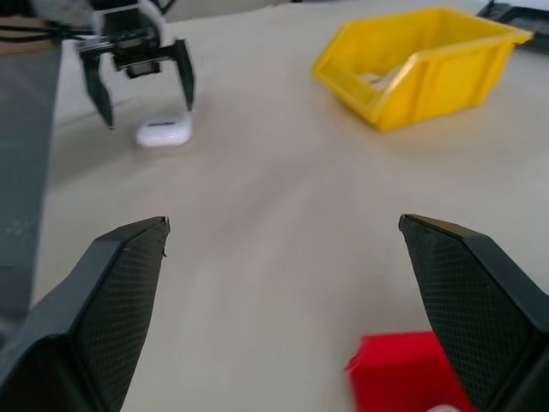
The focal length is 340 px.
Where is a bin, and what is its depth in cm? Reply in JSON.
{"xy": [405, 69], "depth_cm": 30.6}
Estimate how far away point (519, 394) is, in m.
0.059
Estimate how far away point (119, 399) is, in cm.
6.7
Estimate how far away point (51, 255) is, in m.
0.257
